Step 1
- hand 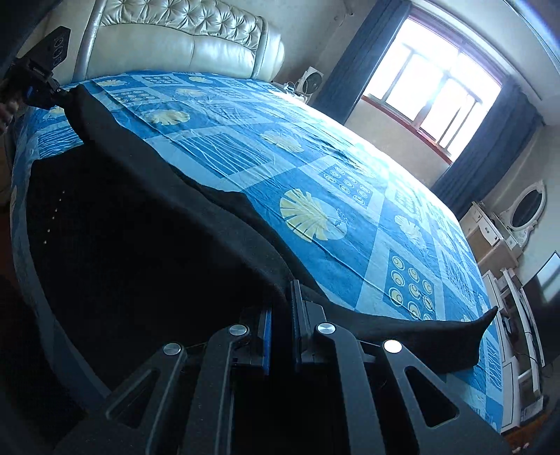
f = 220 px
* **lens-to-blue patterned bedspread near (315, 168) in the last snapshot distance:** 51.2cm
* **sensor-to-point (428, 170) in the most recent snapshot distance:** 239.2cm
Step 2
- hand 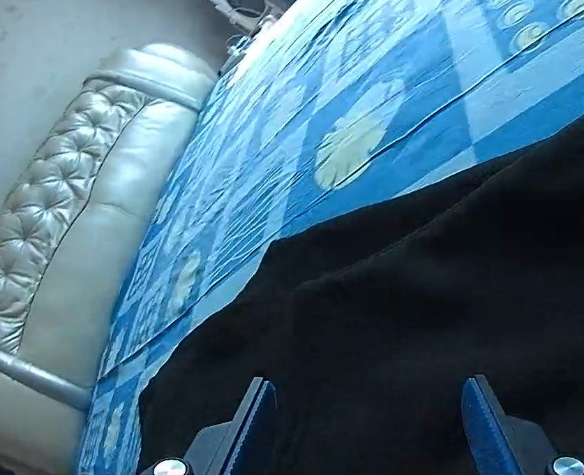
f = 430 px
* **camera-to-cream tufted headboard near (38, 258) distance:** 120.4cm
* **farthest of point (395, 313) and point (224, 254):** point (224, 254)
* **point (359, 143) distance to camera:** 38.4cm
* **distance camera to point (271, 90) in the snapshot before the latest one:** 133.3cm
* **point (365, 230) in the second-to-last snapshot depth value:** 40.2cm
